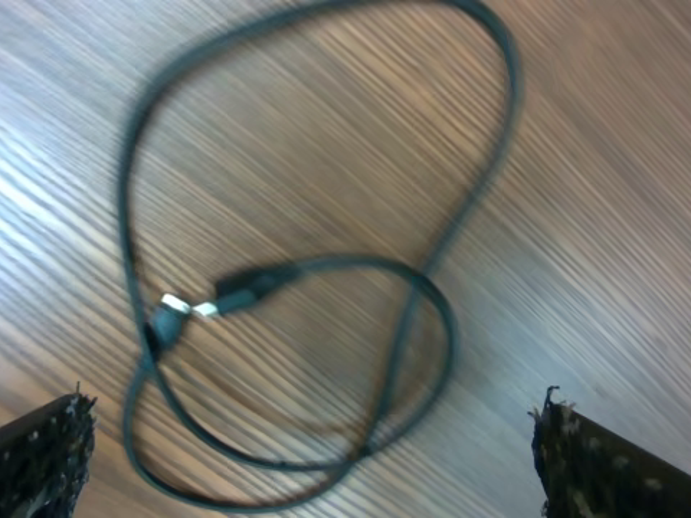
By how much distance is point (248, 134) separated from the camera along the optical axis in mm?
212

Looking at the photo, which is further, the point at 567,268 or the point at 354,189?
the point at 567,268

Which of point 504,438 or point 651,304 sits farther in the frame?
point 504,438

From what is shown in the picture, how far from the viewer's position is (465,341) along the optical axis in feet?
0.83

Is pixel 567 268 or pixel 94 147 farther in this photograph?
pixel 567 268

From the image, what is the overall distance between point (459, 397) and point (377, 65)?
0.18 meters

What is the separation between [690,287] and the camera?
0.25 metres

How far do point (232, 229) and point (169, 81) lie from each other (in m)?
0.07

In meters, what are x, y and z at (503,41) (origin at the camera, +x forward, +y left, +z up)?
(0.206, -0.068, 0.095)

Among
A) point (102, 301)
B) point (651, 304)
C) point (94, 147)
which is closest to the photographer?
point (94, 147)

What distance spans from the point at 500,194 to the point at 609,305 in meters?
0.09

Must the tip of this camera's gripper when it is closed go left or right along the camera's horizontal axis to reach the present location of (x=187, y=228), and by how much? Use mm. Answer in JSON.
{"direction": "left", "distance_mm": 71}

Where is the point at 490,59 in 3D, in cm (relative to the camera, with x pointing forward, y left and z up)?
(20.9, -6.3, 8.8)

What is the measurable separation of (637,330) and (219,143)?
0.784ft

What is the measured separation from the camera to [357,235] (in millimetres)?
231

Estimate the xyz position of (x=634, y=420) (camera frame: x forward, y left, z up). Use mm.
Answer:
(279, -168, -95)

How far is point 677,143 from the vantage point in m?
0.23

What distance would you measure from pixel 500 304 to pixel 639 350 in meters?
0.09

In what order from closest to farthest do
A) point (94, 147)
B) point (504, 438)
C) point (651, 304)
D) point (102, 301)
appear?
point (94, 147)
point (102, 301)
point (651, 304)
point (504, 438)

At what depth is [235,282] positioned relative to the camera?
22.8cm

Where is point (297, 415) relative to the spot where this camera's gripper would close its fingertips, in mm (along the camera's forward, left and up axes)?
(169, 21, -55)

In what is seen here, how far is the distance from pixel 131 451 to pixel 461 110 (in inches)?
10.16

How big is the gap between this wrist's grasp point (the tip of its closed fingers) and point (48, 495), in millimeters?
50

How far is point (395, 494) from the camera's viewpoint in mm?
288

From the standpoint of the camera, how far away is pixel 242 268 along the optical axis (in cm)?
23.2

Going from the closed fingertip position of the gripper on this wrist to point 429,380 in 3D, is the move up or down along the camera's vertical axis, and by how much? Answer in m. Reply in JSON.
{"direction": "down", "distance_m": 0.033}

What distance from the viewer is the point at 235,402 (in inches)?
10.18
